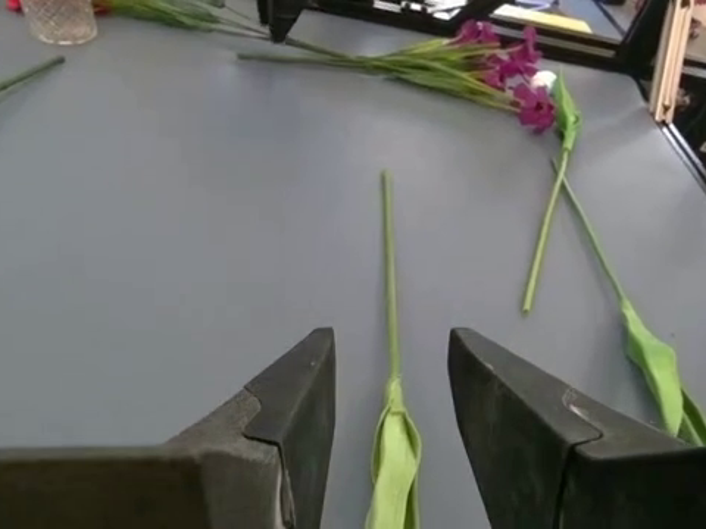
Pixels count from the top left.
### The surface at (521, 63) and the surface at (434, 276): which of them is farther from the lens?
the surface at (521, 63)

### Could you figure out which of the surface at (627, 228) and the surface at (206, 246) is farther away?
the surface at (627, 228)

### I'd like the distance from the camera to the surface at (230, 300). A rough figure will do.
0.27 metres

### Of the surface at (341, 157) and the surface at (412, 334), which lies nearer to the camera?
the surface at (412, 334)

